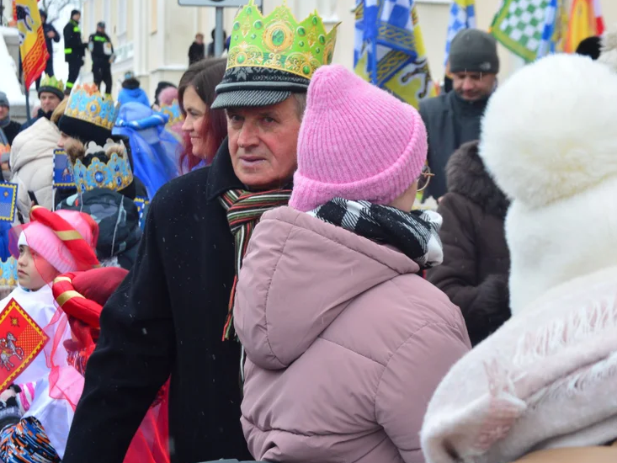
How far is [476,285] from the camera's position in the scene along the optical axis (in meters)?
4.09

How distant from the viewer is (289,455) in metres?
1.92

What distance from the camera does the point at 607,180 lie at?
144 cm

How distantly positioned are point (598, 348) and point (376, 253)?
0.95 meters

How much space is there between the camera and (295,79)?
2.80 meters

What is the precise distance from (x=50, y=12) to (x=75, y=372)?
170ft

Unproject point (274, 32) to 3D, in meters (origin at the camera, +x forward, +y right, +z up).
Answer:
(2.81, -0.09, 0.52)

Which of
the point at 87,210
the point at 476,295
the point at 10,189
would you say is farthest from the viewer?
the point at 10,189

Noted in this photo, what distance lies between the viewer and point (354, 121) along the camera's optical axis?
2213 millimetres

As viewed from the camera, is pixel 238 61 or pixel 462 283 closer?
pixel 238 61

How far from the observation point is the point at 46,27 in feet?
91.5

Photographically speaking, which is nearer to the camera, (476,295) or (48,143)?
(476,295)

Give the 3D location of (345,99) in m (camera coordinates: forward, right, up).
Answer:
(2.24, 0.08, 0.28)

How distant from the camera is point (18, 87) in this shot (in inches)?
830

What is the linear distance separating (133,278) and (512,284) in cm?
161

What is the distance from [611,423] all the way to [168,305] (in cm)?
202

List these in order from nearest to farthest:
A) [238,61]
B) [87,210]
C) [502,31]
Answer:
[238,61] < [87,210] < [502,31]

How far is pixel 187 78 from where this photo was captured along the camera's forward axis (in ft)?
13.4

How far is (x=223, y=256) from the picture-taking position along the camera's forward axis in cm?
285

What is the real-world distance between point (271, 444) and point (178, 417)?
1004 mm

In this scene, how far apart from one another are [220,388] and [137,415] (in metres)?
0.32

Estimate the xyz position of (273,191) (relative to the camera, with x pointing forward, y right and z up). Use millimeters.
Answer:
(2748, -88, 103)
